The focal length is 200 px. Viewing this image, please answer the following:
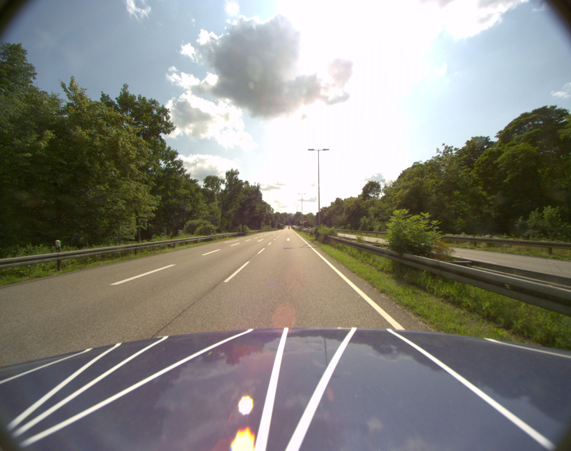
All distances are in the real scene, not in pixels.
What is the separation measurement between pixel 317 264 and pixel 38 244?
1400 centimetres

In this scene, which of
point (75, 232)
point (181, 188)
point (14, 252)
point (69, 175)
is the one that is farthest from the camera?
point (181, 188)

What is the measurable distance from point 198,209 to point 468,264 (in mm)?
46544

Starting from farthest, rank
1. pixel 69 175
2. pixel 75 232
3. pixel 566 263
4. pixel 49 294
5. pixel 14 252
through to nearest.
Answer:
pixel 75 232
pixel 69 175
pixel 566 263
pixel 14 252
pixel 49 294

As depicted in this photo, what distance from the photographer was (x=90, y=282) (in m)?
6.96

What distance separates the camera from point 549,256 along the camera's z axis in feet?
33.1

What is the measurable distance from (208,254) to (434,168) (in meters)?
32.5

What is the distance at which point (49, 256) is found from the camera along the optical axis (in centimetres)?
901

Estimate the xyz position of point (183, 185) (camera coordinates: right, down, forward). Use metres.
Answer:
(-18.90, -7.72, 36.70)

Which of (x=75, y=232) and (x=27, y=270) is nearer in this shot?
(x=27, y=270)

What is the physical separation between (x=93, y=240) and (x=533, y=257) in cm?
2608

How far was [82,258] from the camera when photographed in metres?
8.84

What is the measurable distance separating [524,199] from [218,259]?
35.8m

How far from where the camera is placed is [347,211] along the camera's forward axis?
52.8 m

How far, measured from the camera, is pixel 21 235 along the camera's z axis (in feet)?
32.5

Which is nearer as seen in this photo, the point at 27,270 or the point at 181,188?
the point at 27,270

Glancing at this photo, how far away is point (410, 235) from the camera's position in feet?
17.9

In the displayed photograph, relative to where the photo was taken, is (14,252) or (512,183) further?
(512,183)

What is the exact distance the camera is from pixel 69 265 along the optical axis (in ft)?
30.2

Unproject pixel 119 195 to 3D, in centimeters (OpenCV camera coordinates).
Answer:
(-1174, -225, 1413)

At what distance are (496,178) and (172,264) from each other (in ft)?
145

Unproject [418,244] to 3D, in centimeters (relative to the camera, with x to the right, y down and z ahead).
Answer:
(376, 47, 571)

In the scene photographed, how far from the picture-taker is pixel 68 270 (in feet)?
29.2
